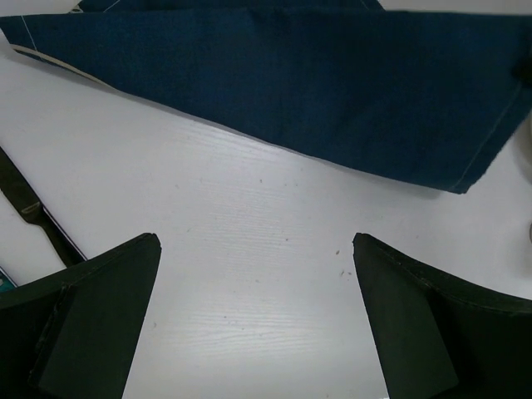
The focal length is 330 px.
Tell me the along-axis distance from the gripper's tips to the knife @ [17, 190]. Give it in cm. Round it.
10 cm
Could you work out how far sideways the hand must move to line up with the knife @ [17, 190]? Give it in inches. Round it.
8 in to the left
